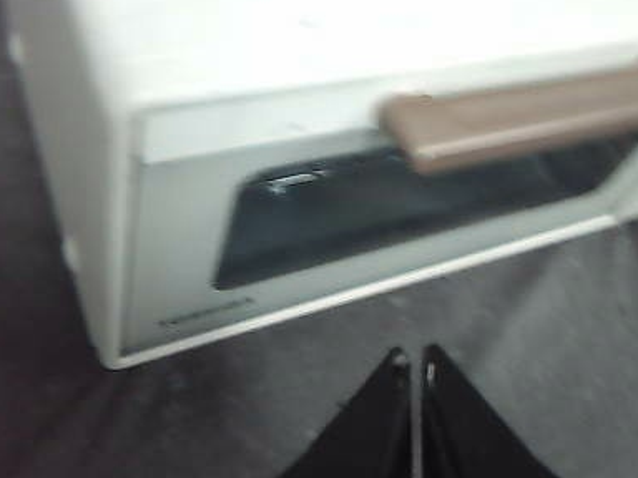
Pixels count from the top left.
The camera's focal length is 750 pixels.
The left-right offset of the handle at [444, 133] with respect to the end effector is 0.9 centimeters to the right.
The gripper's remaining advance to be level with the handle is 11.8 centimeters.
